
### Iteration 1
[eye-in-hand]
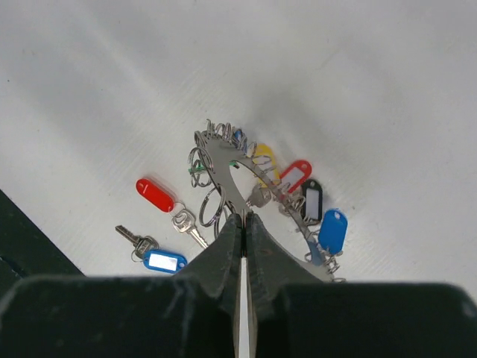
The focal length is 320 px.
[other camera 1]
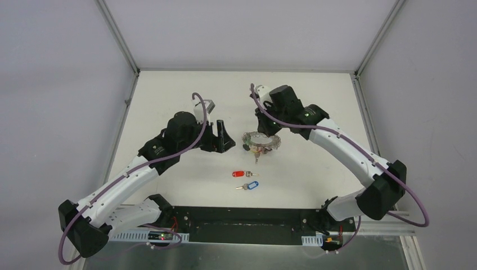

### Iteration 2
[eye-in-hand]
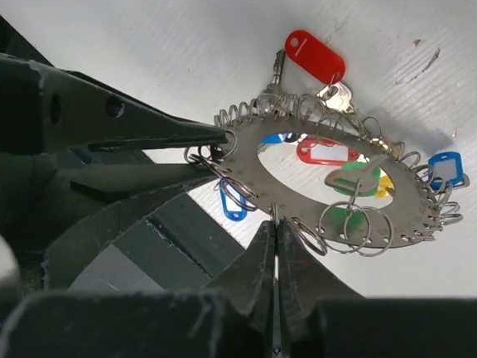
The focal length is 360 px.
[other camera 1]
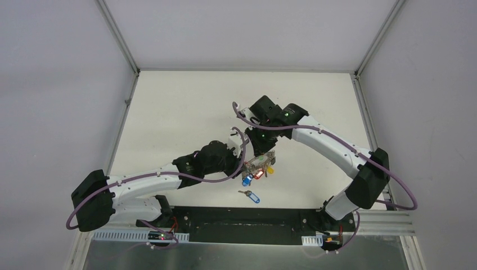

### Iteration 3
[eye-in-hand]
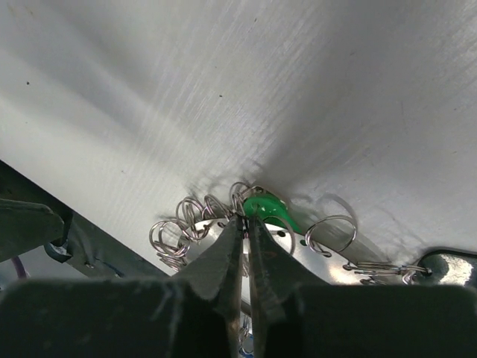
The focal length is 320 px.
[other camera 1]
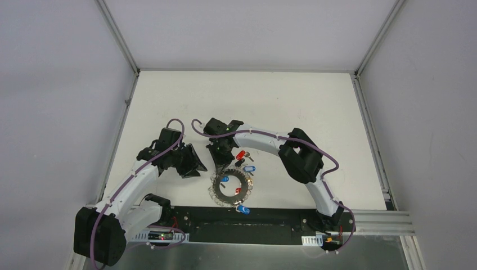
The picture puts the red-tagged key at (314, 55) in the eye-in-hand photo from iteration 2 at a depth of 252 millimeters.
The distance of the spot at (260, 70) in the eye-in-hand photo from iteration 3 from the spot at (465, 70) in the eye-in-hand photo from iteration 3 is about 60 millimeters.
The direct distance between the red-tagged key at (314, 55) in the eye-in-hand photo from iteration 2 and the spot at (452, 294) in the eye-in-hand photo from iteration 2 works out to 243 millimeters.
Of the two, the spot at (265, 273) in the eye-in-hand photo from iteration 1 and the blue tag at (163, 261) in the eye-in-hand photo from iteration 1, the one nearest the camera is the spot at (265, 273) in the eye-in-hand photo from iteration 1.
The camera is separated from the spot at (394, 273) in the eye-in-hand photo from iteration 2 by 311 millimeters.
